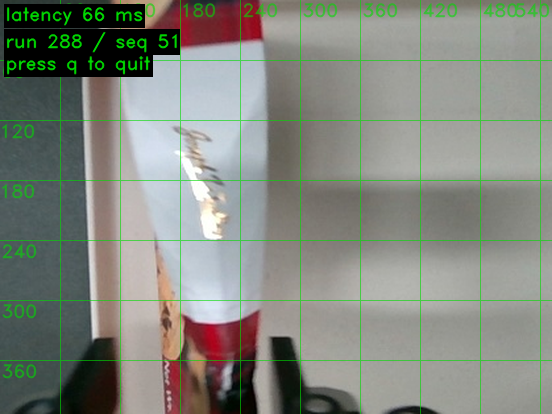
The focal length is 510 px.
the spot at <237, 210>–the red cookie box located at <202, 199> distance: 10 mm
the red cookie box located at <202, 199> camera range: 129 mm
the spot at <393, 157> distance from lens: 227 mm
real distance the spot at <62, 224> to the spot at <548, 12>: 229 mm
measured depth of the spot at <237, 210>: 132 mm
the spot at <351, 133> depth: 225 mm
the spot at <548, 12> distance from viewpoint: 227 mm
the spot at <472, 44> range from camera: 225 mm
